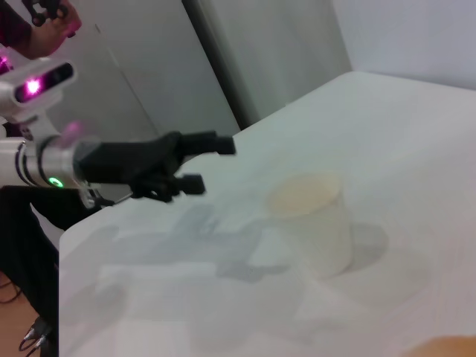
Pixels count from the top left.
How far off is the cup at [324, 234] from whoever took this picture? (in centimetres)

39.8 cm.

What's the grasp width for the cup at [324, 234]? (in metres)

0.063 m.

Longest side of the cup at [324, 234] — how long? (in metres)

0.100 m.

